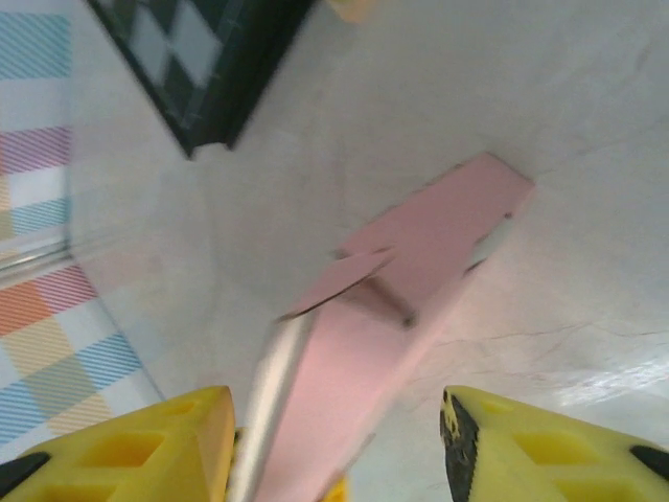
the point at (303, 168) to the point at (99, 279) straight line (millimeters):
611
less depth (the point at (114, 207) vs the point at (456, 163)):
point at (456, 163)
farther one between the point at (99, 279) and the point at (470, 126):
point at (99, 279)
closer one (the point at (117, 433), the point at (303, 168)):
point at (117, 433)
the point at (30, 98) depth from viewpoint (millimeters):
529
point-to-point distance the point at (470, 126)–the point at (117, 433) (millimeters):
203
